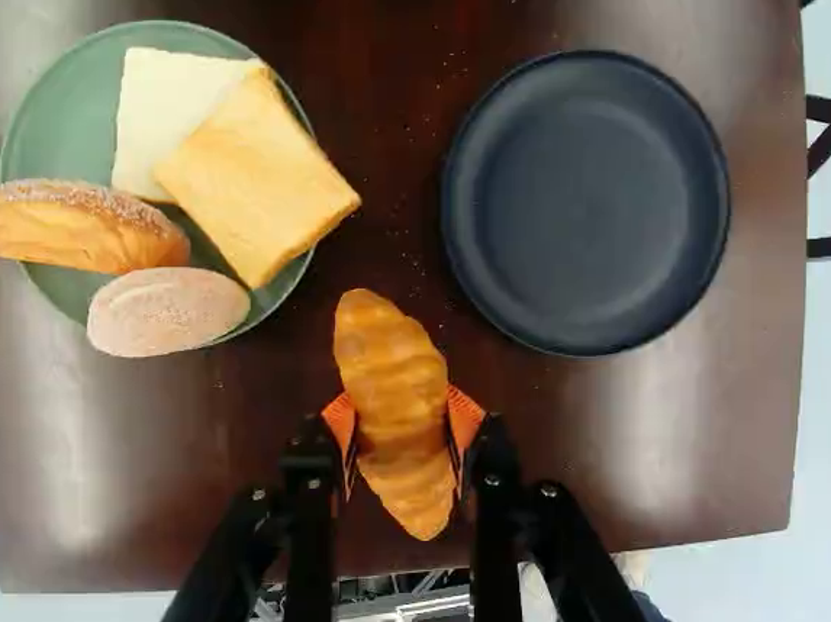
Question: What's the camera depth reading for the croissant at 392,406? Answer in a sentence.
Answer: The depth is 0.159 metres.

Question: The oval bun at 167,312: how wide? Tell me briefly.
Answer: Roughly 0.062 metres.

Question: Quick check: width of the dark plate at 585,203? Tell me briefly.
Answer: Around 0.258 metres across.

